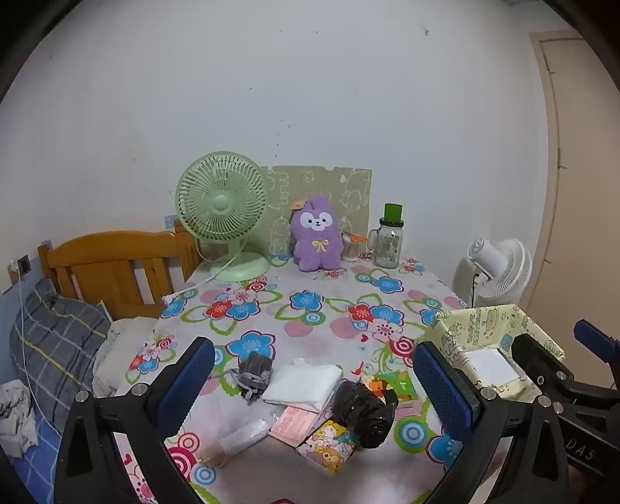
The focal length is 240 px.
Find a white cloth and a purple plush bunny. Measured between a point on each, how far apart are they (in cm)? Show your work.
White cloth: pixel (302, 385), depth ≈ 27.2 cm
Purple plush bunny: pixel (319, 245), depth ≈ 64.8 cm
Difference across the image ≈ 21.3 cm
Depth difference = 64.8 - 27.2 = 37.6 cm
Total distance = √(difference across the image² + depth difference²) = √(21.3² + 37.6²) = 43.2 cm
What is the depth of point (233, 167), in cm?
46.4
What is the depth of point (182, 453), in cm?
18.9
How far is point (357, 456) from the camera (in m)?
0.210
